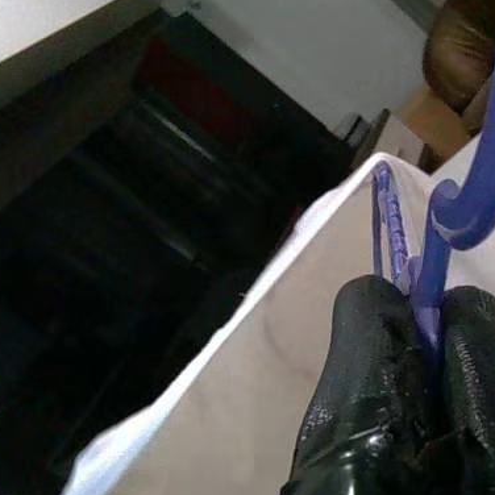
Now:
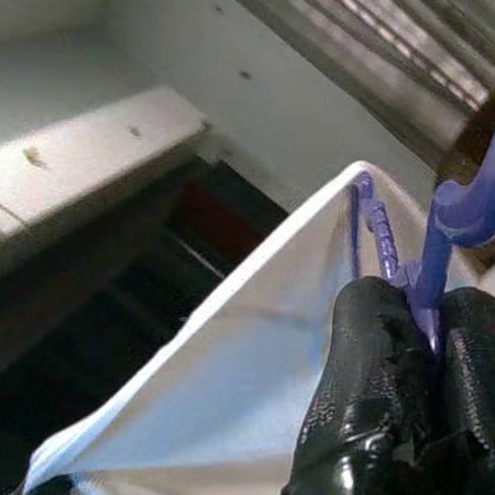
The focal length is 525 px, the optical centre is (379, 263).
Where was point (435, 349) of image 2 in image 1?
on the gripper
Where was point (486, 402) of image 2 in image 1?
on the gripper
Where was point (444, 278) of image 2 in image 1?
on the gripper
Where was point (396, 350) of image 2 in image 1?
on the gripper
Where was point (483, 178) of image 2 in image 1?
on the gripper
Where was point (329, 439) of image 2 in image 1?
on the gripper
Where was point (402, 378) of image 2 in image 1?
on the gripper
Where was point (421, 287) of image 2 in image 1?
on the gripper
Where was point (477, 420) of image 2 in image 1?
on the gripper
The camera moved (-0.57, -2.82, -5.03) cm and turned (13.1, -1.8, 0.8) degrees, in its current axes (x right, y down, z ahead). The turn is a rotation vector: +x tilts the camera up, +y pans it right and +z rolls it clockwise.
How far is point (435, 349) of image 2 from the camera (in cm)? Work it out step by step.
Same point in image 1: it moves with the camera, so can't triangulate
Depth ≈ 7.7 cm
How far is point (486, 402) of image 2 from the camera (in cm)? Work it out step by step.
Same point in image 1: it moves with the camera, so can't triangulate
Depth ≈ 6.4 cm
